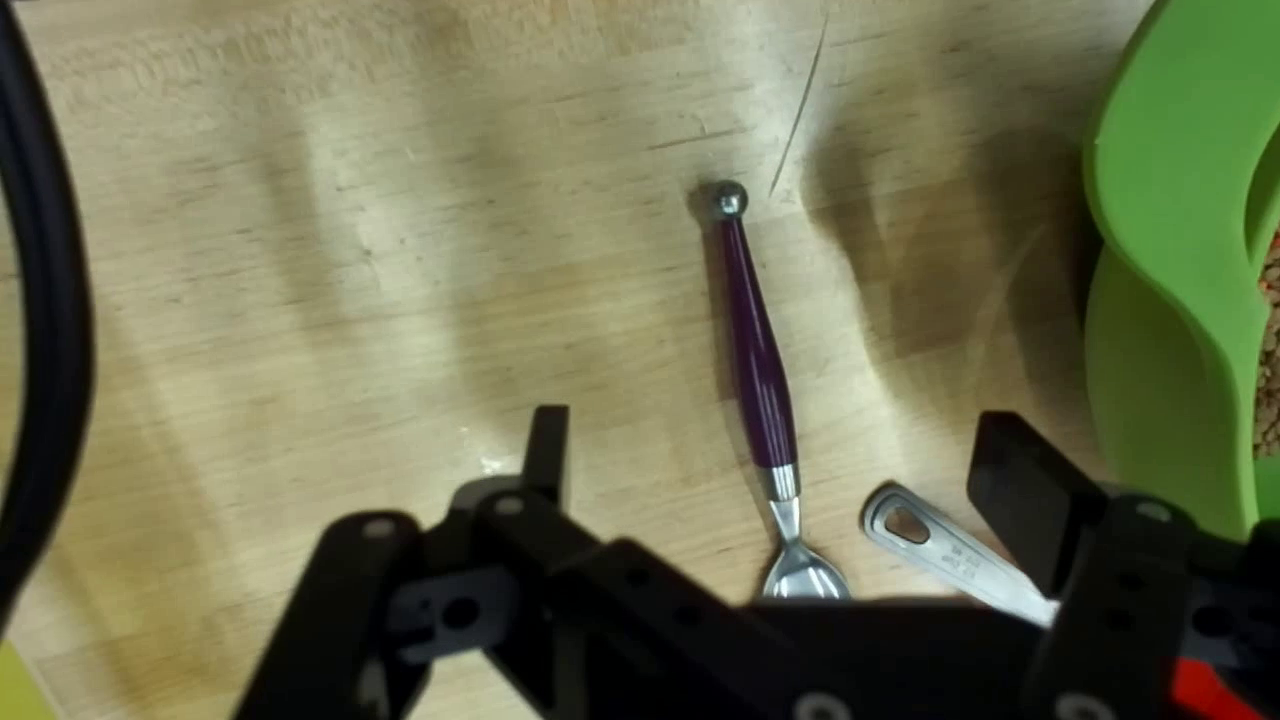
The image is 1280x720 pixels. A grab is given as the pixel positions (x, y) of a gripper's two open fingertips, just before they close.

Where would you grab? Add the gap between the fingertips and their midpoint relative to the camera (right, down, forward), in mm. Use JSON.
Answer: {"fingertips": [[704, 426], [819, 385]], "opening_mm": 38, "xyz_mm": [37, 14, 225]}

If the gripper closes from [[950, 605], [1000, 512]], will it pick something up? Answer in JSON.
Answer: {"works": true}

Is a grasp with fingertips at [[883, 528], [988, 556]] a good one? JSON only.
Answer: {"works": false, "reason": "slips"}

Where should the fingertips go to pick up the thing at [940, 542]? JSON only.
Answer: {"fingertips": [[900, 592], [973, 492]]}

